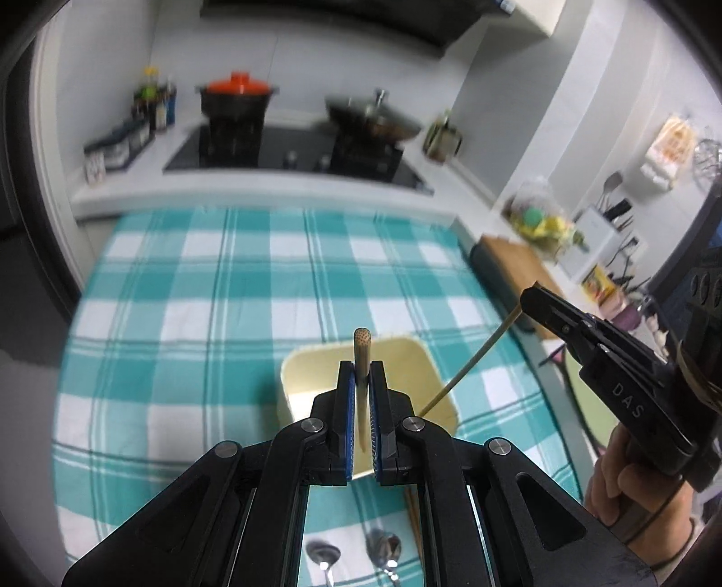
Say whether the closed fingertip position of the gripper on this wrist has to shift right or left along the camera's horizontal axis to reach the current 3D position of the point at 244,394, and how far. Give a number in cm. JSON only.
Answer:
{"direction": "left", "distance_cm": 14.9}

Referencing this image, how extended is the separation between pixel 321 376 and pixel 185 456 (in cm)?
20.5

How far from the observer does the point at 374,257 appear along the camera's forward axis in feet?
1.926

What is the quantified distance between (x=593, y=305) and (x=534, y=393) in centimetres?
53.9

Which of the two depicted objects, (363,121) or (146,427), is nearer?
(146,427)

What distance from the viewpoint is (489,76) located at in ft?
2.431

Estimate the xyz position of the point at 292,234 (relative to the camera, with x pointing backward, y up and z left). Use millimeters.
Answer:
(-559, 135, 137)

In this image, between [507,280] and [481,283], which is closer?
[507,280]

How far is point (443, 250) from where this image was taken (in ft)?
2.278

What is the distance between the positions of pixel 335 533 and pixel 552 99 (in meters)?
1.133

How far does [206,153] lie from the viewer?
1.939ft

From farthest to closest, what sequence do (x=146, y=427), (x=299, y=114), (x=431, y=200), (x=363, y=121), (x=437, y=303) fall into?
1. (x=299, y=114)
2. (x=431, y=200)
3. (x=363, y=121)
4. (x=437, y=303)
5. (x=146, y=427)

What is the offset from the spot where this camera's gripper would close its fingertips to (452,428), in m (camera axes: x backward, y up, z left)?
(-0.123, -0.099, -0.098)

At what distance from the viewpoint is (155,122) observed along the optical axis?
2.018 feet

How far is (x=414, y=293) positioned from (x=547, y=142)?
2.432 feet

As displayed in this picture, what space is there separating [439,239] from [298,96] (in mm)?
770

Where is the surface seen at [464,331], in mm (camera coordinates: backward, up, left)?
(-522, -63, -210)

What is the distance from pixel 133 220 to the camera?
449mm

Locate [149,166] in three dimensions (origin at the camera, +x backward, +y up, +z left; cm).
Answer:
(-50.4, 34.1, 53.7)

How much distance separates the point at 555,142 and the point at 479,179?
1.119 ft

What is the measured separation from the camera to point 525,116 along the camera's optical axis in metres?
0.652

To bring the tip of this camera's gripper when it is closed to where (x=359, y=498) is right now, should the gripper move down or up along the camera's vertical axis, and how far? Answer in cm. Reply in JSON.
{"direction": "down", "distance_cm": 21.3}

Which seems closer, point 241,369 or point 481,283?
point 241,369

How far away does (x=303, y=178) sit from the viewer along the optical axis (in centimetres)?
62.2

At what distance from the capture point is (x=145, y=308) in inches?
13.81

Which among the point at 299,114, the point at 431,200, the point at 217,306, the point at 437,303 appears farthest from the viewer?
the point at 299,114

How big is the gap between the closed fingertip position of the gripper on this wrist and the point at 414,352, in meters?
0.194
